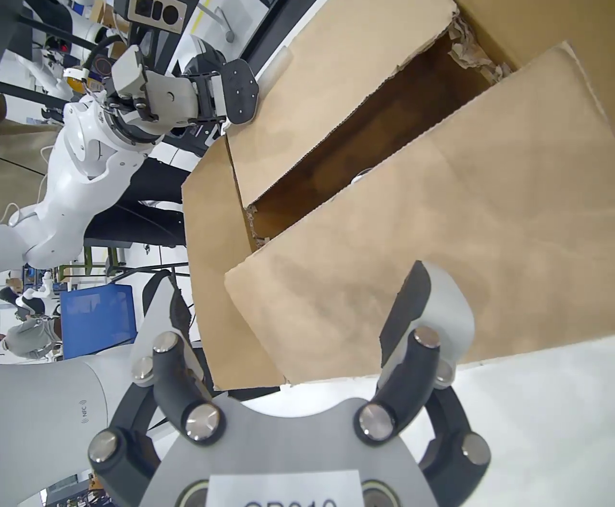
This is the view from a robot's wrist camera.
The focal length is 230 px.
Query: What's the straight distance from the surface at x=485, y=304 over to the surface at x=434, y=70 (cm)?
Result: 25.1 centimetres
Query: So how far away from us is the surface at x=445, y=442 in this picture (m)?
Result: 0.064 metres
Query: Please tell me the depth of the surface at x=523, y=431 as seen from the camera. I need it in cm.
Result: 22.2 centimetres
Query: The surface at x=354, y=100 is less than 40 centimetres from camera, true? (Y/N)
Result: Y
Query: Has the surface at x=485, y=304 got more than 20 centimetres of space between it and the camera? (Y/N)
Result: N
